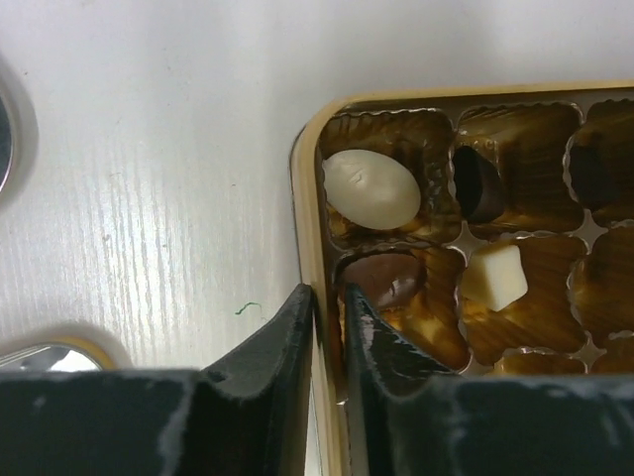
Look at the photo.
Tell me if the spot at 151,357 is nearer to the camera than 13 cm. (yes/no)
No
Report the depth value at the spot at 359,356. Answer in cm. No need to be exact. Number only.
9
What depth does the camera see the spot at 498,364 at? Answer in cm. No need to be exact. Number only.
16
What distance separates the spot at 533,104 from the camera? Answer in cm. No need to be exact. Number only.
15
